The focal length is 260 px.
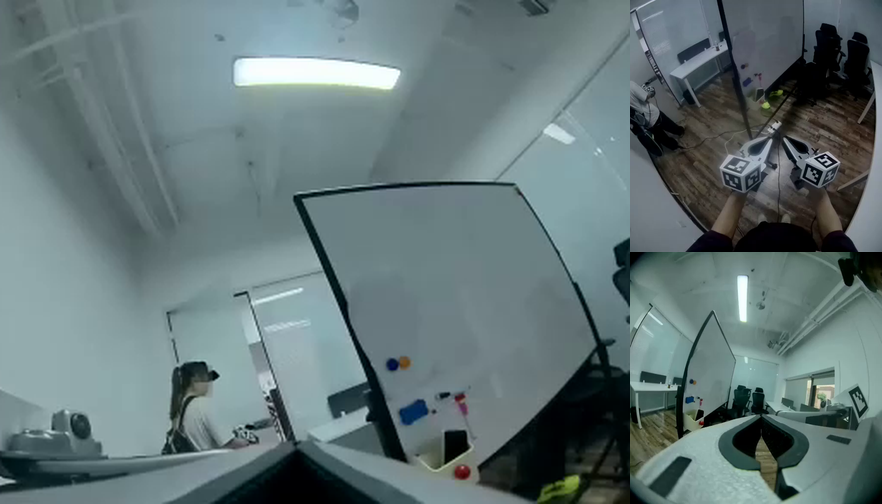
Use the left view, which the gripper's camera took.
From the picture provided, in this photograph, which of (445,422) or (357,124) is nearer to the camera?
(445,422)

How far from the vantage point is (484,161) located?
2.650m

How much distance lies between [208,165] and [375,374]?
2.810 meters

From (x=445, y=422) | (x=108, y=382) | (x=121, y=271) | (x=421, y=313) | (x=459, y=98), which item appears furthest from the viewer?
(x=459, y=98)

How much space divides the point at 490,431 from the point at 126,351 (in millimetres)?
2564

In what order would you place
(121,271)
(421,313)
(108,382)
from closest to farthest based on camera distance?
(421,313) → (108,382) → (121,271)

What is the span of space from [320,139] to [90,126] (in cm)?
231.4

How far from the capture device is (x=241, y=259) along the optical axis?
2.957m

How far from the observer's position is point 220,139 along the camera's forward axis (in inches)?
100.15

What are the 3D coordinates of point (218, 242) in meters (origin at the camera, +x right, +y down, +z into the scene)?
(-1.137, -0.141, 3.015)

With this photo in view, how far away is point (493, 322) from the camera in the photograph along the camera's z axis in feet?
2.346

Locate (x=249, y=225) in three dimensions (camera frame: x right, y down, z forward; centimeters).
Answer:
(-80.0, -34.6, 321.2)

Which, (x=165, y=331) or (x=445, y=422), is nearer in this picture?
(x=445, y=422)

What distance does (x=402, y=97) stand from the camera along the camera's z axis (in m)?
2.954

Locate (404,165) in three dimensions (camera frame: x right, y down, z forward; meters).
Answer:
(1.232, -1.230, 3.615)

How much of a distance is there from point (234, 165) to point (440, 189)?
2460mm

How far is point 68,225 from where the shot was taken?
147.7 cm

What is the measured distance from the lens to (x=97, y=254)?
183.8 centimetres

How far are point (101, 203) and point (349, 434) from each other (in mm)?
3111

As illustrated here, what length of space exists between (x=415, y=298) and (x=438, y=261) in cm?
17.4

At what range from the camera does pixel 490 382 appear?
60.4 centimetres

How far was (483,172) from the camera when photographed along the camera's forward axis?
2.697 m

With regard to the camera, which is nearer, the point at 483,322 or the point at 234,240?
the point at 483,322
